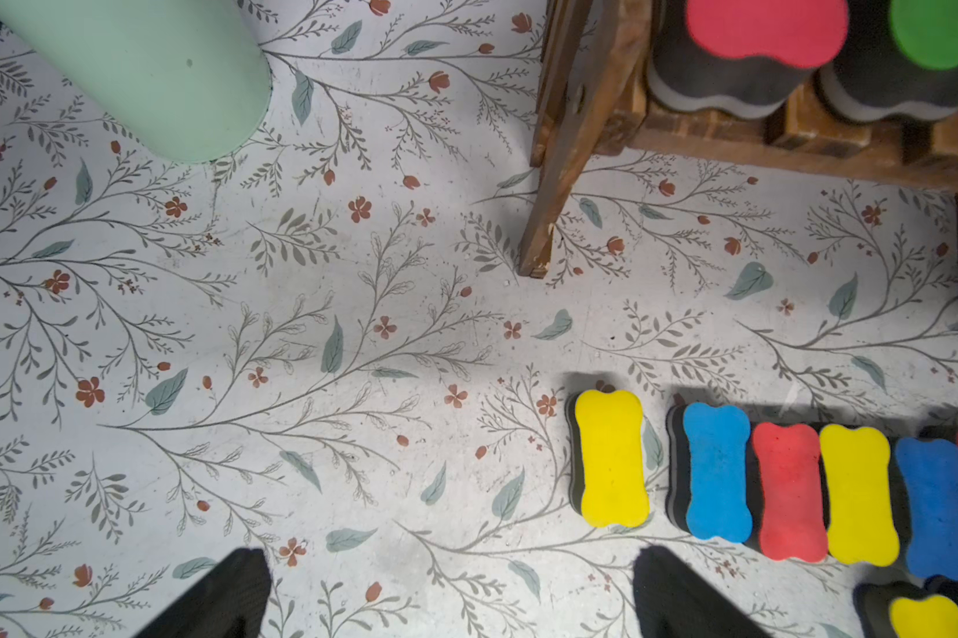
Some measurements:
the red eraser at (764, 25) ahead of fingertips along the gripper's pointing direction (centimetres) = 5.2
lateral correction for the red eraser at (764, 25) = right
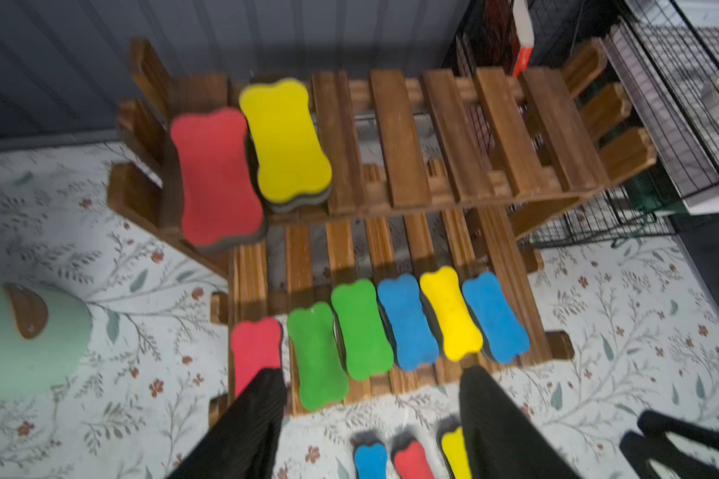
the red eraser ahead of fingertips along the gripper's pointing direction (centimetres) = 7.9
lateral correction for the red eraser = left
